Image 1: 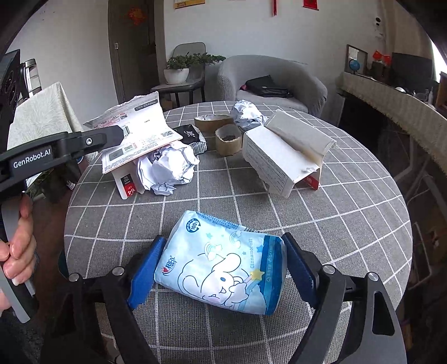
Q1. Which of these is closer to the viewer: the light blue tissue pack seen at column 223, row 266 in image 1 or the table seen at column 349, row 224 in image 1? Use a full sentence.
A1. Between the light blue tissue pack seen at column 223, row 266 in image 1 and the table seen at column 349, row 224 in image 1, the lens is nearest to the light blue tissue pack.

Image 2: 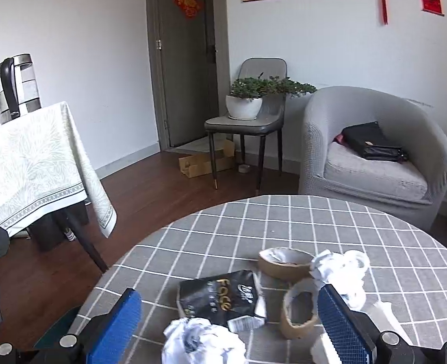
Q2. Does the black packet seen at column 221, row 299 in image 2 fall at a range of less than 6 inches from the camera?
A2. No.

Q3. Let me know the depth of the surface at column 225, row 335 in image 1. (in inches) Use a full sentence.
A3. Looking through the camera, the surface at column 225, row 335 in image 1 is about 2.9 inches away.

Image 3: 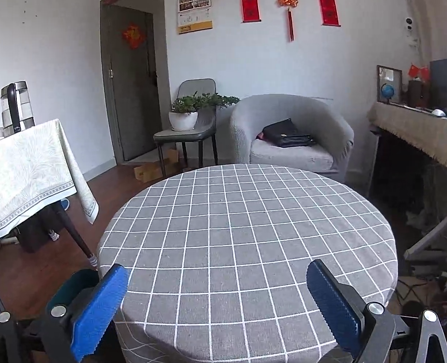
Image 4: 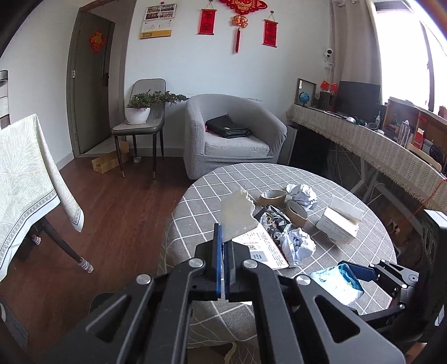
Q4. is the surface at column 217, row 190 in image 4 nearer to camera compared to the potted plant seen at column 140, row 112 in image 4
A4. Yes.

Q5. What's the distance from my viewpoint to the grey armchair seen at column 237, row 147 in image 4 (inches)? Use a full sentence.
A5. The grey armchair seen at column 237, row 147 in image 4 sits 44.5 inches from the camera.

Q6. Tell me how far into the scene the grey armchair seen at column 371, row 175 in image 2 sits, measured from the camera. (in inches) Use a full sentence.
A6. From the lens, the grey armchair seen at column 371, row 175 in image 2 is about 35.1 inches away.

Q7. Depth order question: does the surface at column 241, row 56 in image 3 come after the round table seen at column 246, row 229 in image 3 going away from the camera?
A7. Yes.

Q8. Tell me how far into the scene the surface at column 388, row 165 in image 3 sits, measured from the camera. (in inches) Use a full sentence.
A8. The camera's distance to the surface at column 388, row 165 in image 3 comes out to 50.2 inches.

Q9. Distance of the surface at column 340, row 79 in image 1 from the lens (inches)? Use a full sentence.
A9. The range from the camera to the surface at column 340, row 79 in image 1 is 41.2 inches.

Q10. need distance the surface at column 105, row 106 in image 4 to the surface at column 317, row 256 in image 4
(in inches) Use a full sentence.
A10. The distance from the surface at column 105, row 106 in image 4 to the surface at column 317, row 256 in image 4 is 116.9 inches.

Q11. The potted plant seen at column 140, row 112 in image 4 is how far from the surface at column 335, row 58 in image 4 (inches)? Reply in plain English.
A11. Straight-line distance, the surface at column 335, row 58 in image 4 to the potted plant seen at column 140, row 112 in image 4: 82.2 inches.

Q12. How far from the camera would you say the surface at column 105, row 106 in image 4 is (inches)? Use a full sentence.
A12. The surface at column 105, row 106 in image 4 sits 78.9 inches from the camera.

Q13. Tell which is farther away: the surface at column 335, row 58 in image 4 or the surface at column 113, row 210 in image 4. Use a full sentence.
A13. Of the pair the surface at column 335, row 58 in image 4 and the surface at column 113, row 210 in image 4, the one farther out is the surface at column 335, row 58 in image 4.

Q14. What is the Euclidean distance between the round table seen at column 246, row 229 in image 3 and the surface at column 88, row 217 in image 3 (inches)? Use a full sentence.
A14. The segment joining the round table seen at column 246, row 229 in image 3 and the surface at column 88, row 217 in image 3 has a length of 28.4 inches.

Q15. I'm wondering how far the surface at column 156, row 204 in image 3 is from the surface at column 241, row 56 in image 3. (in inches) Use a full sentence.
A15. From the surface at column 241, row 56 in image 3 to the surface at column 156, row 204 in image 3 it is 63.1 inches.

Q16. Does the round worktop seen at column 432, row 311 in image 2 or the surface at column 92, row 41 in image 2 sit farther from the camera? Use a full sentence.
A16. Of the two, the round worktop seen at column 432, row 311 in image 2 and the surface at column 92, row 41 in image 2, the farther is the surface at column 92, row 41 in image 2.

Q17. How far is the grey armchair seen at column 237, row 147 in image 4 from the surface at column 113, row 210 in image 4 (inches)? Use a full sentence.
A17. The real-world distance between the grey armchair seen at column 237, row 147 in image 4 and the surface at column 113, row 210 in image 4 is approximately 36.8 inches.

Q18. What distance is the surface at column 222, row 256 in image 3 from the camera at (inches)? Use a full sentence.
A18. The depth at the surface at column 222, row 256 in image 3 is 10.8 inches.

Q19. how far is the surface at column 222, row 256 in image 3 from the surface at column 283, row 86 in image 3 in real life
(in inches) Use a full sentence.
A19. The distance from the surface at column 283, row 86 in image 3 to the surface at column 222, row 256 in image 3 is 64.1 inches.

